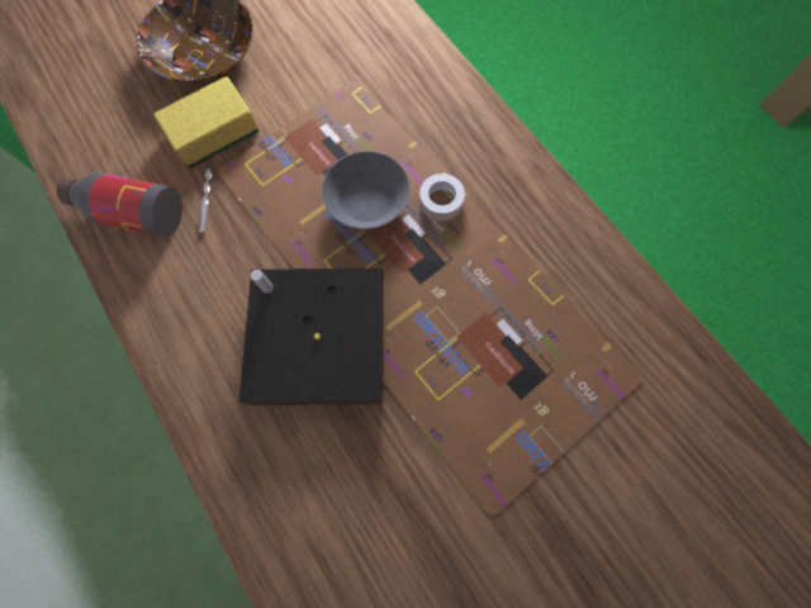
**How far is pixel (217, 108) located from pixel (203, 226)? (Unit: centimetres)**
14.2

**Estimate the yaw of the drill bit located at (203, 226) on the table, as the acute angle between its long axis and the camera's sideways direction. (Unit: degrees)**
89

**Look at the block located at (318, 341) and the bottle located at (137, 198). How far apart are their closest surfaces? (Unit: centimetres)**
11.7

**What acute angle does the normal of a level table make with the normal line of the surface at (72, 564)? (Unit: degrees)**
90

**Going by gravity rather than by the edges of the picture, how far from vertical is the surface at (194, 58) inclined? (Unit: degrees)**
90

